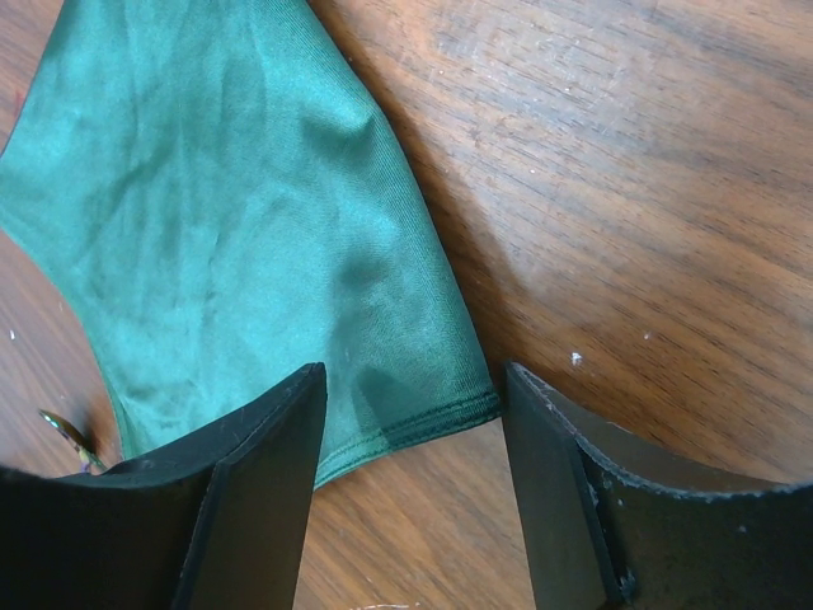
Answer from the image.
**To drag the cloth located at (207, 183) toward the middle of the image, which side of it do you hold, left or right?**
Right

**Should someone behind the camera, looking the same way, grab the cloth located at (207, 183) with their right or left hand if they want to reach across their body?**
Right

